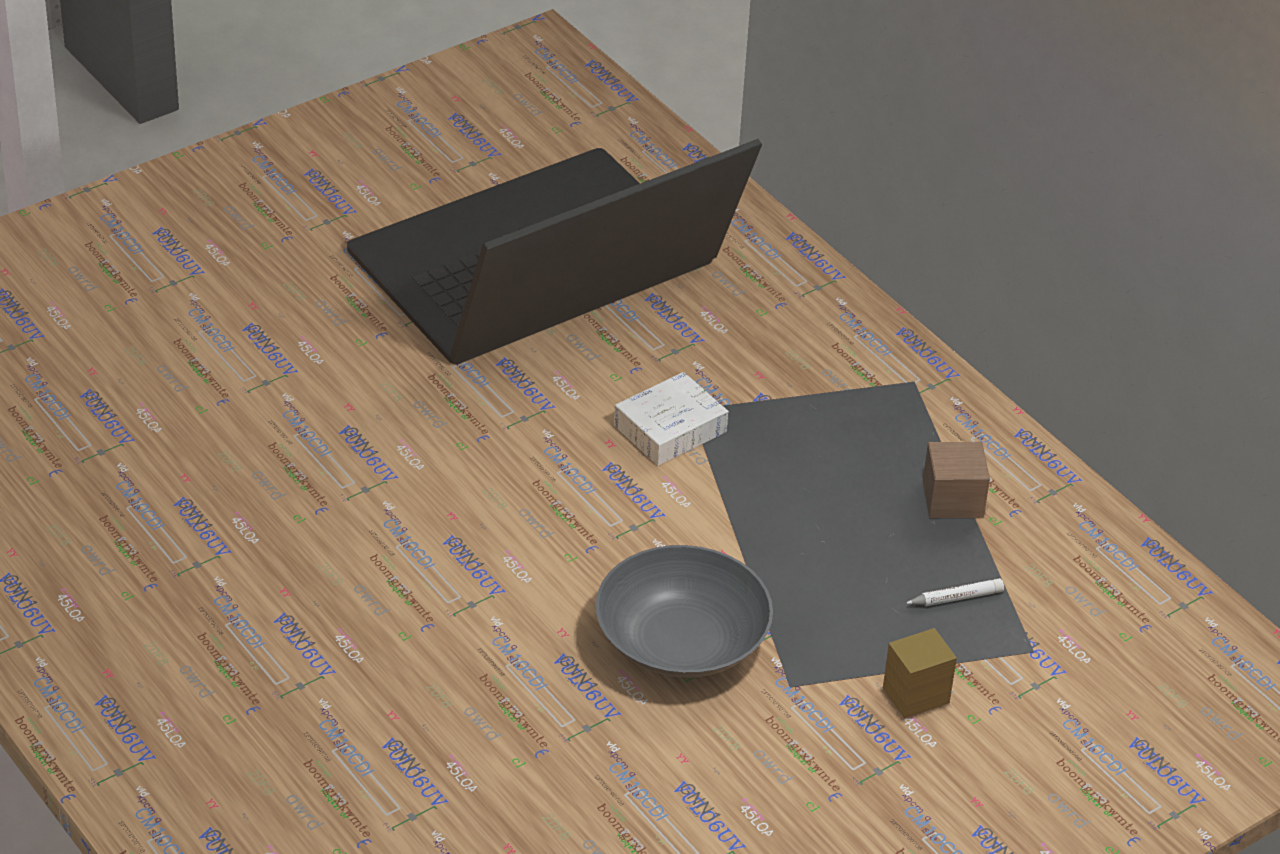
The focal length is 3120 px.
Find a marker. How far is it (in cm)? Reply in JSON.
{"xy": [959, 593], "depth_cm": 292.9}
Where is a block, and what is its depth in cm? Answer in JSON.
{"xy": [919, 673], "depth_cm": 279.1}
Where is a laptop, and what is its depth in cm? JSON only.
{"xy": [553, 250], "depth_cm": 306.3}
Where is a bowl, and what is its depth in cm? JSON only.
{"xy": [684, 610], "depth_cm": 290.8}
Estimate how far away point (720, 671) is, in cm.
281.9
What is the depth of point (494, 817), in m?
2.72
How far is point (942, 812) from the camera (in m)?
2.74
